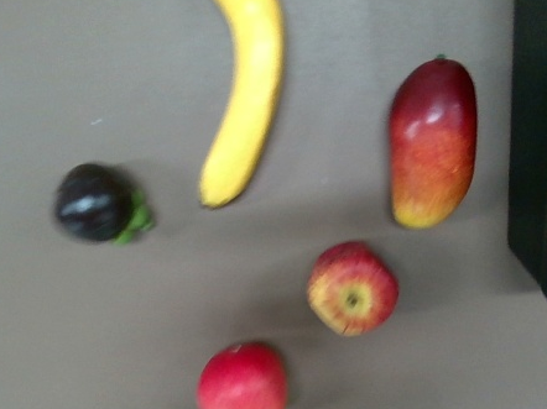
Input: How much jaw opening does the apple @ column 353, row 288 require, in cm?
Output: 7.1 cm.
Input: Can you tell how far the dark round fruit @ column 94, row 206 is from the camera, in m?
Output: 0.355 m.
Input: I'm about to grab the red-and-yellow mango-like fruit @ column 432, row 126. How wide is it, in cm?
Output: 5.9 cm.
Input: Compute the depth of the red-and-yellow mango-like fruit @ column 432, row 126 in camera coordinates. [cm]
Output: 32.3 cm.
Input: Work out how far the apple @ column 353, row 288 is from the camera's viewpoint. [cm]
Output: 35.9 cm.
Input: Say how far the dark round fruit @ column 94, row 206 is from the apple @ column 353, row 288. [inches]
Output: 7.9 in.
